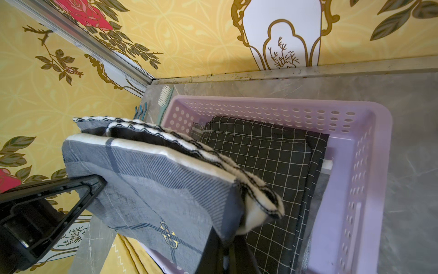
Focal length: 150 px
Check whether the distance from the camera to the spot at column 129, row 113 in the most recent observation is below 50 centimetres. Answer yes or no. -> no
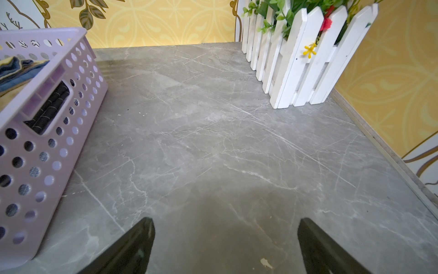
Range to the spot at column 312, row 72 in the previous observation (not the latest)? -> 29.6 centimetres
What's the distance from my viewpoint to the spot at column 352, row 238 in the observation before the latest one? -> 14.9 centimetres
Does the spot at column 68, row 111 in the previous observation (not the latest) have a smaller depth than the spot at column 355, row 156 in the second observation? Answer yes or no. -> no
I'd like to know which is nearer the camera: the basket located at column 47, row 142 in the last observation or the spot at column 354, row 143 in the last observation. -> the basket located at column 47, row 142 in the last observation
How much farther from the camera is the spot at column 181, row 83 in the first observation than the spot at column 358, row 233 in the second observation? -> 32.1 centimetres
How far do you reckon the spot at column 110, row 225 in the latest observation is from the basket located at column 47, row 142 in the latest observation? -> 9.2 centimetres
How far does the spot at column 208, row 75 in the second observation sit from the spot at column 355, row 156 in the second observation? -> 27.1 centimetres
